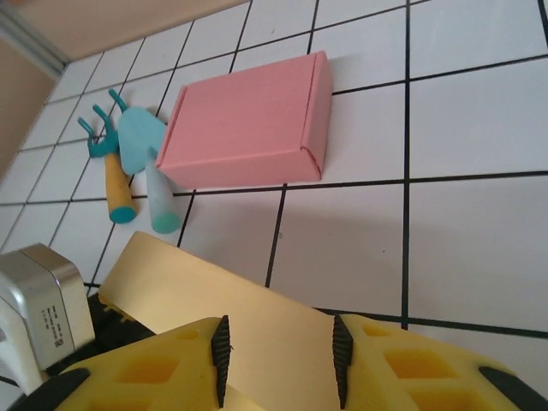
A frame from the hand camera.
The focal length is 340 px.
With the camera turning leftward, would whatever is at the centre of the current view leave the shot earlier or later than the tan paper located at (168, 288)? earlier
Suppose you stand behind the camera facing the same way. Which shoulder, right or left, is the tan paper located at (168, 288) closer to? left
